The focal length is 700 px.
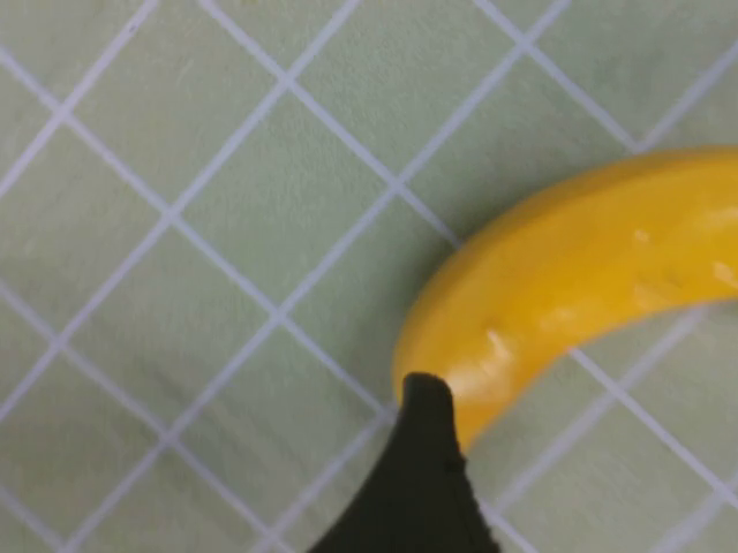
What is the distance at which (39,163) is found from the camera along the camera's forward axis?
0.20 meters

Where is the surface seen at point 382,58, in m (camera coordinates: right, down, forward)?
(0.005, -0.064, 0.191)

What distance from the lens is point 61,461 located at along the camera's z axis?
21.2 cm

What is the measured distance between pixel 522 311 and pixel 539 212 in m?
0.02

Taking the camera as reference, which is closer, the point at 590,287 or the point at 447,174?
the point at 590,287

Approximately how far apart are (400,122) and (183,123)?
0.06 metres

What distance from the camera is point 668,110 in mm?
184

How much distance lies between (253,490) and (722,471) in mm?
130

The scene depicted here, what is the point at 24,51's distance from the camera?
20.3cm

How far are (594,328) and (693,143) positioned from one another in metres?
0.06

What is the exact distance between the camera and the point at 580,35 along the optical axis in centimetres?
18.5

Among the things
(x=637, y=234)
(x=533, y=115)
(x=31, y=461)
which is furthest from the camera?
(x=31, y=461)

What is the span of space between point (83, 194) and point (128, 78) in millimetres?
35

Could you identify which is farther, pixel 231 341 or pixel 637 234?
pixel 231 341

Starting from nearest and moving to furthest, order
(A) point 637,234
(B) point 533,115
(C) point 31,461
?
(A) point 637,234 → (B) point 533,115 → (C) point 31,461

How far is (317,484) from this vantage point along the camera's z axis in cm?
20.3

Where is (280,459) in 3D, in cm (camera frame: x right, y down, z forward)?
(-2.4, 4.9, 20.4)

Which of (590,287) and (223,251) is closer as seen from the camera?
(590,287)

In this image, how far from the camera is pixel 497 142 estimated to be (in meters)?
0.19

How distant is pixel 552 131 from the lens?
188 millimetres

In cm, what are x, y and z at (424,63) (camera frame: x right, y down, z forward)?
(1.6, -6.2, 19.0)

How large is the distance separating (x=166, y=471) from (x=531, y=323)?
118 millimetres

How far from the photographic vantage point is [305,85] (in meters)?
0.19
